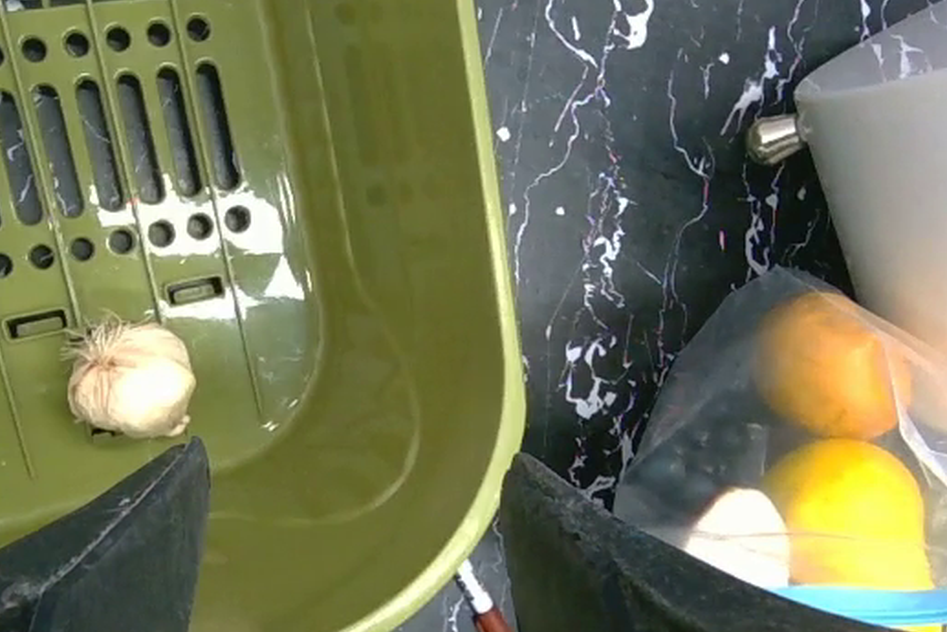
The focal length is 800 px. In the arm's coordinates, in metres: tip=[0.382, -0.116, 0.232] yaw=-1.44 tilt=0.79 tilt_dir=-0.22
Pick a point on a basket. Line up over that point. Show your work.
Basket: at (405, 283)
Where the gripper would land: (209, 345)
Offset right in the picture ~ 0.053 m
Offset up in the picture ~ 0.029 m
Picture right, in the arm's axes = (cos(yaw), sin(yaw)) = (cos(-1.44), sin(-1.44)) = (0.130, -0.991)
Picture up, in the arm's axes = (-sin(yaw), cos(yaw)) = (0.991, 0.130)
Move = offset right * picture right + offset up * picture up = 0.053 * (0.130, -0.991) + 0.029 * (0.991, 0.130) = (0.036, -0.049) m
New position = tip + move = (0.382, -0.116) + (0.036, -0.049) = (0.418, -0.165) m
Length of the move = sqrt(0.036**2 + (-0.049)**2) = 0.061 m
Lined up before moving (within 0.02 m)? 0.061 >= 0.02, so no
